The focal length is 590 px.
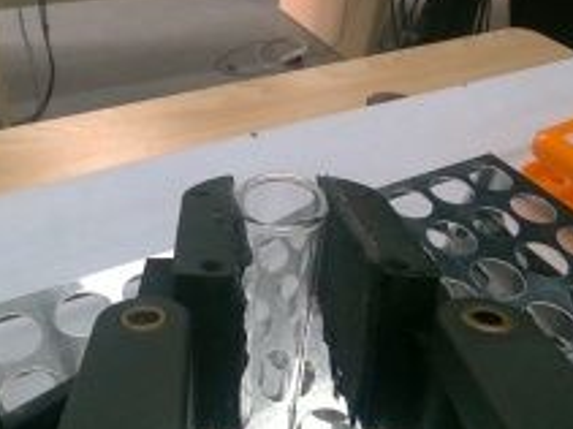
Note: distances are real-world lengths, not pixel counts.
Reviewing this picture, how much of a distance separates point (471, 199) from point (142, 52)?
1862mm

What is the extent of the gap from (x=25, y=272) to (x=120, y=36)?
1.913 metres

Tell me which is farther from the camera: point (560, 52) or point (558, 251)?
point (560, 52)

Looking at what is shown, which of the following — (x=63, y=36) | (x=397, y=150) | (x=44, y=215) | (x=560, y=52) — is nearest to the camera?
(x=44, y=215)

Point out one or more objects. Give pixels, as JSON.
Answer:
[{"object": "clear tube", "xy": [275, 302]}]

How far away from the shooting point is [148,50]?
1976 mm

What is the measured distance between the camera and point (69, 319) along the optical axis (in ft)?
0.605

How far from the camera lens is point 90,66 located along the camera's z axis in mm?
1845

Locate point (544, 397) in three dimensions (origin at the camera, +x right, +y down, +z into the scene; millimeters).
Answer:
(26, 19, 63)

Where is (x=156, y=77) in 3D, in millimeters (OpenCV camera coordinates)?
(-416, -435, 1838)

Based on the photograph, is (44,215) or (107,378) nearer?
(107,378)

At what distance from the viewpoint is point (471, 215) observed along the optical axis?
0.822 ft

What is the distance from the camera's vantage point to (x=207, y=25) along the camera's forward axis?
85.91 inches

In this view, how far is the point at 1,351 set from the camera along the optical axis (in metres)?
0.170

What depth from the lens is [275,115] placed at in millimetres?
473

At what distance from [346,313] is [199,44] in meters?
2.068

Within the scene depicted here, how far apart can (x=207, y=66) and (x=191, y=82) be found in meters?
0.131

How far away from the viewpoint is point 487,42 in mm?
627
